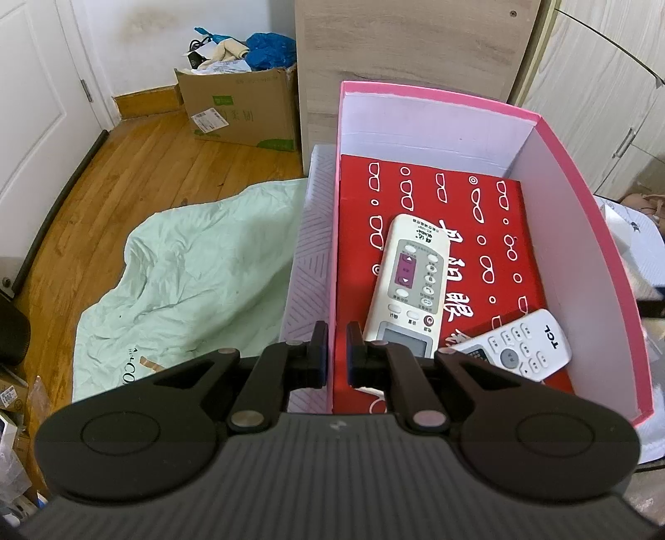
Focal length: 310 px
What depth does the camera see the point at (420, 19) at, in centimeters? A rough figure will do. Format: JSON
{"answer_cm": 42}
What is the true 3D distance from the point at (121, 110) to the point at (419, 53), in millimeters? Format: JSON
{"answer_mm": 1181}
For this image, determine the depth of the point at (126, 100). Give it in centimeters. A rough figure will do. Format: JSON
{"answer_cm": 93}
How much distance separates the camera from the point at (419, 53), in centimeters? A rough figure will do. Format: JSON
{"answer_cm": 48}
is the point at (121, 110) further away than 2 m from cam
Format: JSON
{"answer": false}
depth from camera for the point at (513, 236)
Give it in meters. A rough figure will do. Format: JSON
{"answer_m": 0.27}
